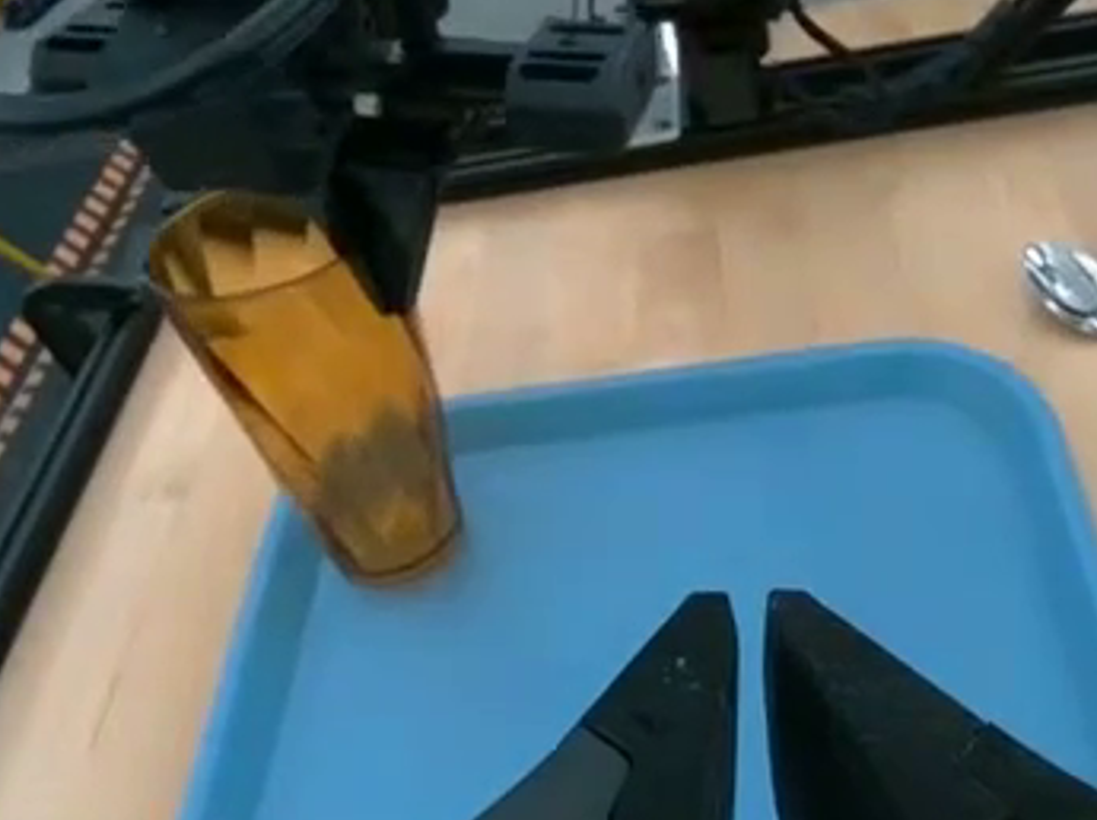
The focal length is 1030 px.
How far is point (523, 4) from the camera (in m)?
2.77
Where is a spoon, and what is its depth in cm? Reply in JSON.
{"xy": [1085, 297], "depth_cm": 51.0}
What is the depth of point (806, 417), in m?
0.50
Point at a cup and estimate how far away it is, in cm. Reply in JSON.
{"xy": [316, 363], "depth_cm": 38.3}
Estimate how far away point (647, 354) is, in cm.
55.3
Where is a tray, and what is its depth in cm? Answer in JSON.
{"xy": [853, 475], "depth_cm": 47.2}
